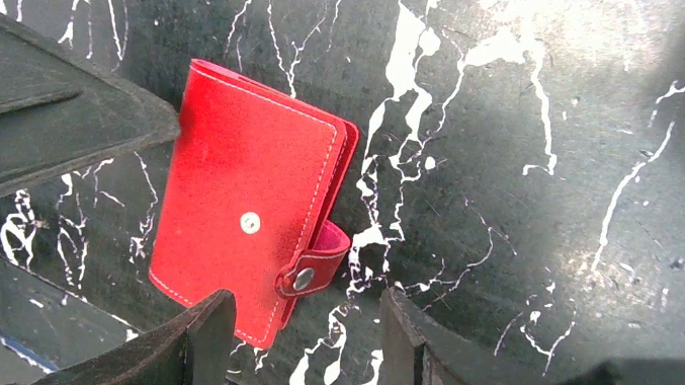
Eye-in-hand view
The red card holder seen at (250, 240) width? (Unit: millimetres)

About 76 mm.

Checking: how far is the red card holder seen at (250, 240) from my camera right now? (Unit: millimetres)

184 mm from the camera.

